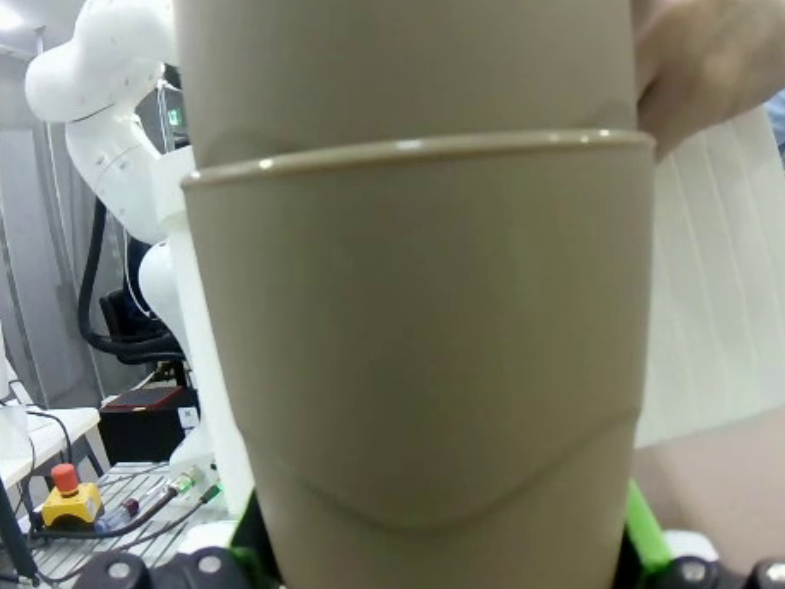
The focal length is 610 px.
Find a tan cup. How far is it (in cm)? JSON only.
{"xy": [427, 303], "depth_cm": 6.7}
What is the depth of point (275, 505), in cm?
8.9
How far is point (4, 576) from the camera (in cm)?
50.7
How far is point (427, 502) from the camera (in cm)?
7.6
